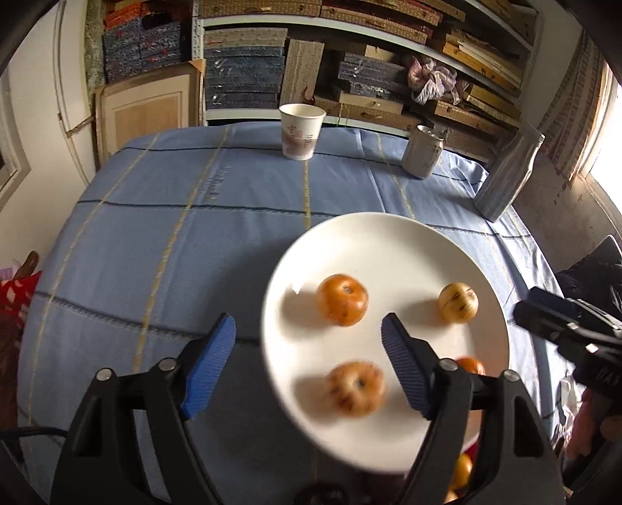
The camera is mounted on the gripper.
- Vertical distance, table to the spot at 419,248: 1.8 cm
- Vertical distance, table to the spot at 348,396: 4.5 cm
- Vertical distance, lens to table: 20.1 cm
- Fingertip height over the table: 7.7 cm
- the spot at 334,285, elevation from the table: 4.5 cm
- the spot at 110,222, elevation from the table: 0.0 cm
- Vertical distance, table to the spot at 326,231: 3.5 cm
